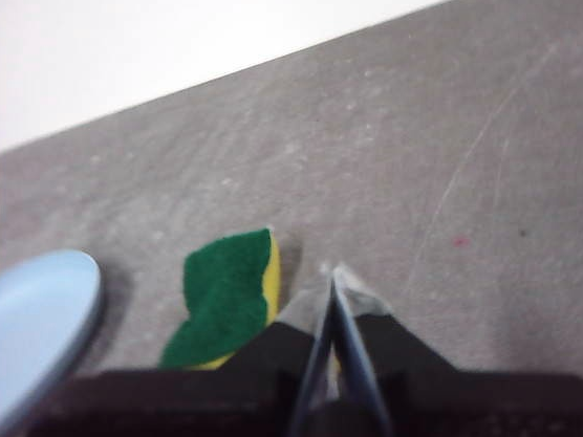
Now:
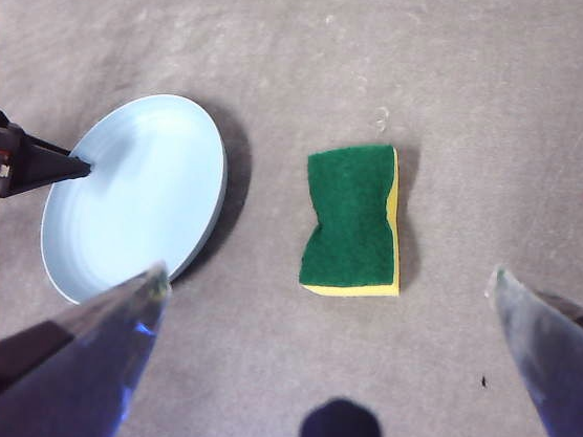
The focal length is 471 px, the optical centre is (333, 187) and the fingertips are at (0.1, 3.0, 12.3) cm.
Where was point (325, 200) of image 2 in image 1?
[197, 286]
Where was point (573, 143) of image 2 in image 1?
[434, 210]
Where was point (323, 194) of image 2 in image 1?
[195, 281]
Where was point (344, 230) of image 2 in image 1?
[213, 305]
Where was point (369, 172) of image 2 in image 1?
[244, 253]
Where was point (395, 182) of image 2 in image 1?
[274, 264]
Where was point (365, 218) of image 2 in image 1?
[238, 292]
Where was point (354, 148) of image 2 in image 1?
[230, 237]
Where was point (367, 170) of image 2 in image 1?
[242, 251]
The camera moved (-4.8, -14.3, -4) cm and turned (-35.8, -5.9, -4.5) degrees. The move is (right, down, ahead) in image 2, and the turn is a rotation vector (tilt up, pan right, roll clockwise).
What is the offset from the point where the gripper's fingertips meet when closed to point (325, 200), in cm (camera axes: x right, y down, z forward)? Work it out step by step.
Match in image 1: (197, 286)
Lens distortion: small
Corrected for the turn = (197, 286) rotated by (35.8, 5.9, 4.5) degrees = (246, -31)
Disparity in y = -31 − 200 = -231 px
Pixels from centre = -31 − 187 = -218 px
Depth = (focal length × move down − pixels from centre × move ahead) ÷ disparity = (471 × (-14.3) − (-218) × (-4)) ÷ (-231) = (-6735.3 − 872) ÷ (-231) = -7607.3 ÷ (-231) = 32.9 cm
Right of the camera = (x − centre x) × depth ÷ focal length = (325 − 333) × 32.9 ÷ 471 = -0.6 cm
Down from the camera = (y − centre y) × depth ÷ focal length = (200 − 187) × 32.9 ÷ 471 = 0.9 cm
Offset = (right, down, depth) − fingertips = (-0.6, 0.9, 32.9) − (0.1, 3.0, 12.3) = (-0.7, -2.1, 20.6) cm
Between the fingers? no
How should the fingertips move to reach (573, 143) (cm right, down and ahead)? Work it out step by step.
Match in image 1: (434, 210)
Lens distortion: small
Corrected for the turn = (434, 210) rotated by (35.8, 5.9, 4.5) degrees = (523, -110)
Disparity in y = -110 − 143 = -253 px
Pixels from centre = -110 − 187 = -297 px
Depth = (focal length × move down − pixels from centre × move ahead) ÷ disparity = (471 × (-14.3) − (-297) × (-4)) ÷ (-253) = (-6735.3 − 1188) ÷ (-253) = -7923.3 ÷ (-253) = 31.3 cm
Right of the camera ≈ 15.8 cm
Down from the camera ≈ -2.9 cm
Offset = (right, down, depth) − fingertips = (15.8, -2.9, 31.3) − (0.1, 3.0, 12.3) = (15.7, -5.9, 19.0) cm
Between the fingers? no
